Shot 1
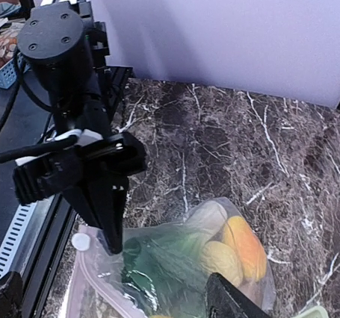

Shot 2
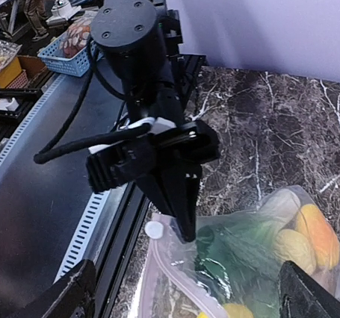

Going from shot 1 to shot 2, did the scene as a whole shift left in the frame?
No

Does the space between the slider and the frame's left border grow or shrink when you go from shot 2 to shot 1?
Shrink

